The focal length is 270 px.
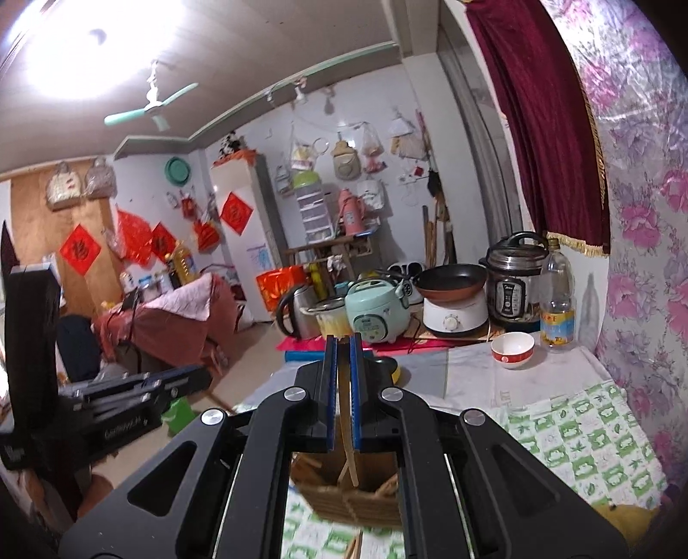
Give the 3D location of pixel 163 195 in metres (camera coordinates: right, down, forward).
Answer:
(-1.987, -0.877, 2.318)

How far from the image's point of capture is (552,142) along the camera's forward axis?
0.528 metres

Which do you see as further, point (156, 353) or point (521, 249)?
point (156, 353)

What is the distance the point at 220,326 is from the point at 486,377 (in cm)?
192.0

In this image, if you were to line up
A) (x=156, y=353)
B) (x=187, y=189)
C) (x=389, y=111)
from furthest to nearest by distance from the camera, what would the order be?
(x=187, y=189) > (x=389, y=111) > (x=156, y=353)

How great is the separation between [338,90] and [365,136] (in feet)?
1.891

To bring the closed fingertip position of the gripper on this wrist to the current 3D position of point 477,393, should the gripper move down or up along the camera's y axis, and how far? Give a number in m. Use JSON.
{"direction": "down", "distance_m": 0.236}

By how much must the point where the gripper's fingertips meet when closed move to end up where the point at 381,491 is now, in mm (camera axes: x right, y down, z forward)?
(40, 206, 93)

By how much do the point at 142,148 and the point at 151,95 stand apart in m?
1.444

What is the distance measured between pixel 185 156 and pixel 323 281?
2356 millimetres

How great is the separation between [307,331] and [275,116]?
233.4 cm

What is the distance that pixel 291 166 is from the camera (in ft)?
7.983

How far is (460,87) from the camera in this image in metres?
1.665

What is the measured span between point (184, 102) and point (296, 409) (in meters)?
2.455

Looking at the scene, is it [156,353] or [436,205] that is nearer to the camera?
[156,353]

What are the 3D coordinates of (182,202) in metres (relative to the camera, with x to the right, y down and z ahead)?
(-1.859, -0.837, 2.549)

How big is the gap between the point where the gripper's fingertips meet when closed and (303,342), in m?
1.001

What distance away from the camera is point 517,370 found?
0.524m

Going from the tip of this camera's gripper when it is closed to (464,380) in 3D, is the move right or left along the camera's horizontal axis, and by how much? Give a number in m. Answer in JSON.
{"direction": "right", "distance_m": 0.300}

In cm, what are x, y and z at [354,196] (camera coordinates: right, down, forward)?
(8.5, -62.6, 205.1)

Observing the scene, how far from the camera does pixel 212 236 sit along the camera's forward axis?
108.85 inches

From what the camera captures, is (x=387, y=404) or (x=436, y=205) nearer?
(x=387, y=404)

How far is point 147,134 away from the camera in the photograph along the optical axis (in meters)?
1.736

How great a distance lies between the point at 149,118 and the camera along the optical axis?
5.016 feet

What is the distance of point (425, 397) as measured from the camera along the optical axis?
56.6 cm

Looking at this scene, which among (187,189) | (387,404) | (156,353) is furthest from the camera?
(187,189)

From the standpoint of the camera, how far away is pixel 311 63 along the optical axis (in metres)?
1.633
